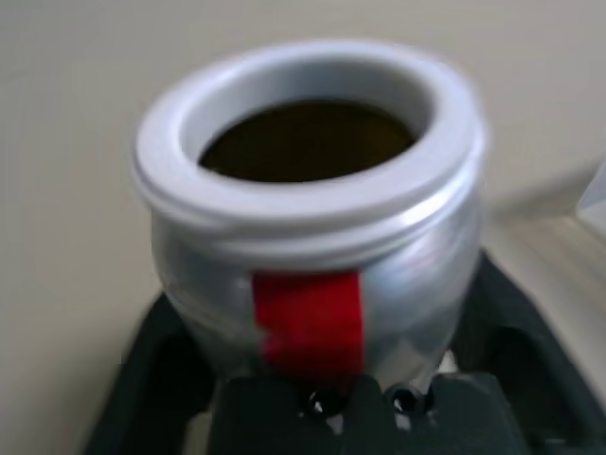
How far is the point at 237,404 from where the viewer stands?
0.198 feet

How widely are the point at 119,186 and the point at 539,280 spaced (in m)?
0.218

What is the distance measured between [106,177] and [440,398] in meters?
0.220

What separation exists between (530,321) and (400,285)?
0.105 ft

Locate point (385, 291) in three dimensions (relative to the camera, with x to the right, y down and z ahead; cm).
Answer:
(1.4, 1.0, 6.1)

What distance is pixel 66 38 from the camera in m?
0.363

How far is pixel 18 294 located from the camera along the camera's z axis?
17.0 cm

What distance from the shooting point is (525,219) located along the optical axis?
0.178 metres

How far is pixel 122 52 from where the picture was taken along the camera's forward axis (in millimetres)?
334

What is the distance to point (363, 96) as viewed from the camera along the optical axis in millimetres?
84

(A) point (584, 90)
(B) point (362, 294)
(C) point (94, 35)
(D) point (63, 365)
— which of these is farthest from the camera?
(C) point (94, 35)

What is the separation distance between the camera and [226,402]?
6.1 cm

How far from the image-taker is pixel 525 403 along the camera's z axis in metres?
0.070

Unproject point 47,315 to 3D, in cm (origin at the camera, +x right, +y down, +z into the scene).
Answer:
(-11.1, 3.7, 16.2)

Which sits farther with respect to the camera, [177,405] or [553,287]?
[553,287]

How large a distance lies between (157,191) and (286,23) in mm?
351

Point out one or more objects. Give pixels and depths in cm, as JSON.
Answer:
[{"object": "bottle", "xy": [312, 227], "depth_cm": 5.6}]

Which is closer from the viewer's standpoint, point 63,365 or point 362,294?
point 362,294
